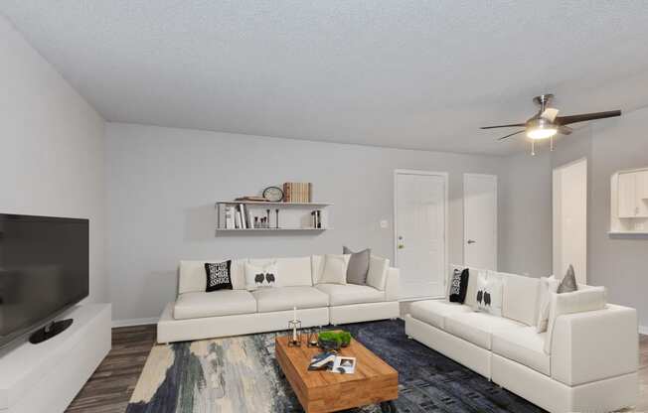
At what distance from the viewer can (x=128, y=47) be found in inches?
97.5

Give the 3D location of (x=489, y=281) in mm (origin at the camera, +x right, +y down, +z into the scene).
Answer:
(1541, 699, 3277)

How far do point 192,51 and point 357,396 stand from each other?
2602 mm

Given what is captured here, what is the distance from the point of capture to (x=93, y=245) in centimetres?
379

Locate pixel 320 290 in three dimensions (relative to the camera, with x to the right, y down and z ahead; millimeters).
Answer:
(-44, 1066, 4469)

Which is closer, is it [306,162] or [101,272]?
[101,272]

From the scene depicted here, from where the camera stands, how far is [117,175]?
4.37 meters

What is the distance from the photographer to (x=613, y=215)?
4.14m

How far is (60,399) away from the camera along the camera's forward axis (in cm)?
216

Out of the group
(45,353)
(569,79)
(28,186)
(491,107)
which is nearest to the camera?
(45,353)

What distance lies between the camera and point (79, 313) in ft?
9.60

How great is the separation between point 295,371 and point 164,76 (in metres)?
2.58

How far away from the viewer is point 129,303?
4.39 m

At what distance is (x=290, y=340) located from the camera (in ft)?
9.60

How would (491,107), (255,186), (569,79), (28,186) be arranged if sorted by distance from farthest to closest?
(255,186) → (491,107) → (569,79) → (28,186)

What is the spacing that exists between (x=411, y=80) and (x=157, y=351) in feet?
11.4

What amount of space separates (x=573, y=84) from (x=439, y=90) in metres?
1.16

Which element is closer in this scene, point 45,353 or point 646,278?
point 45,353

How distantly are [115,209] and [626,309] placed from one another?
16.6 ft

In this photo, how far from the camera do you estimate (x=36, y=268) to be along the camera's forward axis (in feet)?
7.14

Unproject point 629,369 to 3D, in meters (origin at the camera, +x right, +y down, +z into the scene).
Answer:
(2.04, 1.09, 2.35)

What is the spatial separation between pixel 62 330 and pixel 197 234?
7.59ft

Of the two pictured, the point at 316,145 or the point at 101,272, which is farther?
the point at 316,145
